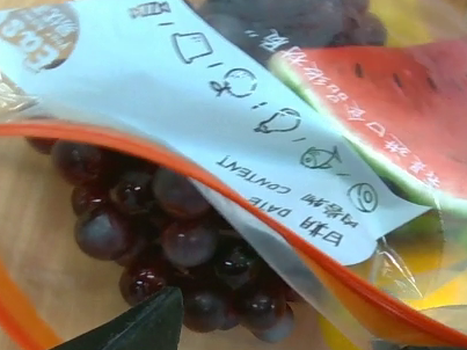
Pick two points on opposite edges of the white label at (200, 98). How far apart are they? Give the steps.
Actual span ≈ 12.7 cm
Edge pixels: (28, 9), (422, 212)
Apparent span = sqrt((422 - 28)^2 + (212 - 9)^2) = 443 px
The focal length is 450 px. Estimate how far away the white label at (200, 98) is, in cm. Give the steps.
Distance from the camera = focal length * actual span / apparent span = 450 * 12.7 / 443 = 12.9 cm
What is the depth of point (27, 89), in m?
0.116
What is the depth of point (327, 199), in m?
0.128
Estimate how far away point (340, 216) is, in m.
0.128
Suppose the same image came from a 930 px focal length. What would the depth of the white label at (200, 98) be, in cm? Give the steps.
Distance from the camera = focal length * actual span / apparent span = 930 * 12.7 / 443 = 26.7 cm
